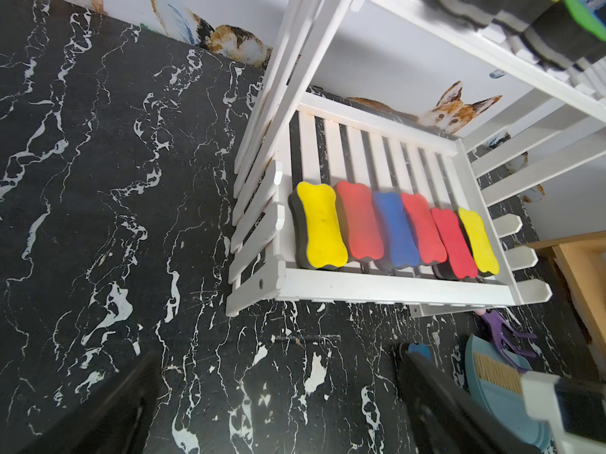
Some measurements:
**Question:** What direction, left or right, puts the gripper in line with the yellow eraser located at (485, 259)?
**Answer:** right

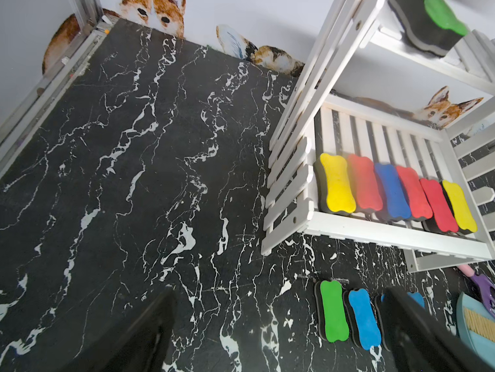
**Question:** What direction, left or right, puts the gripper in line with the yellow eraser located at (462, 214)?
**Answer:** right

